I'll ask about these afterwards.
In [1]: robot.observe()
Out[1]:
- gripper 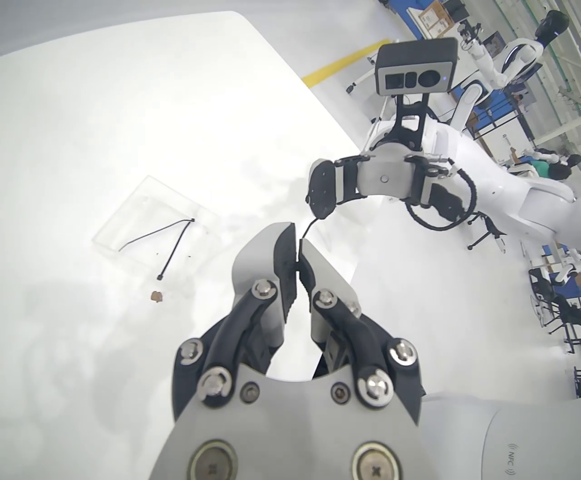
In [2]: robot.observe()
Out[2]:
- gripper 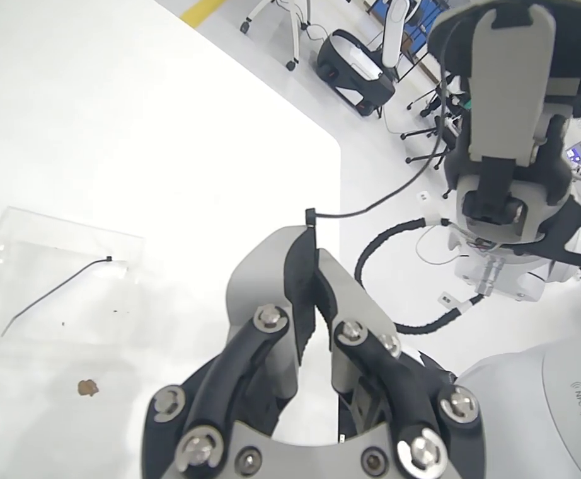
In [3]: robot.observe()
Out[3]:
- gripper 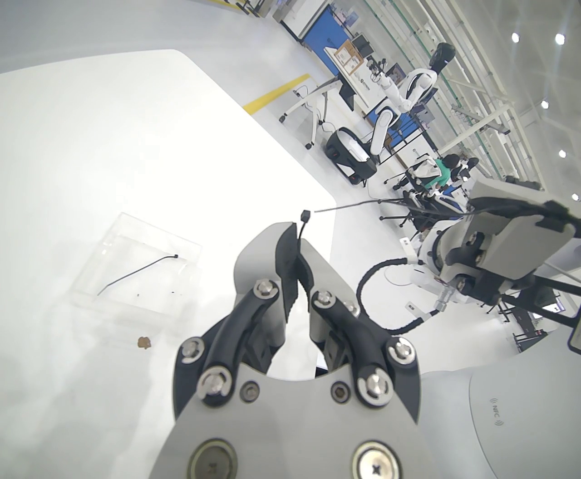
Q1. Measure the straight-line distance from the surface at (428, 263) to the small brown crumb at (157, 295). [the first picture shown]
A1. approximately 2.421 meters

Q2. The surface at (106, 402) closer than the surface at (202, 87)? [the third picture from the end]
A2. yes

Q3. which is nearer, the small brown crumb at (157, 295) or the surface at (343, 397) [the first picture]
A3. the surface at (343, 397)

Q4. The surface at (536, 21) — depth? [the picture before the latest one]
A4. approximately 0.070 meters

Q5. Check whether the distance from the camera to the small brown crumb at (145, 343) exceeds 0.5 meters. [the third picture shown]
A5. no

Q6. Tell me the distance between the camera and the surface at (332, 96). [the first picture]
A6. approximately 2.041 meters

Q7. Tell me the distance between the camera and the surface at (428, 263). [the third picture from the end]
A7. approximately 2.148 meters

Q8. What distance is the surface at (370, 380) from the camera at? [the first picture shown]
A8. approximately 0.060 meters

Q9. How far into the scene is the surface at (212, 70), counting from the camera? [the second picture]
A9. approximately 0.526 meters

